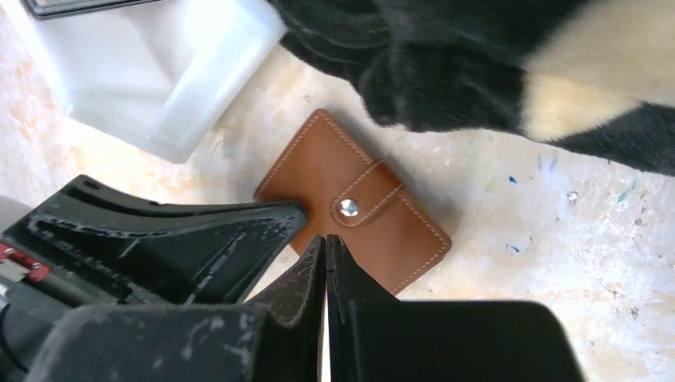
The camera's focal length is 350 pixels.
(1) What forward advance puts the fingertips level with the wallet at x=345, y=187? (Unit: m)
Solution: 0.04 metres.
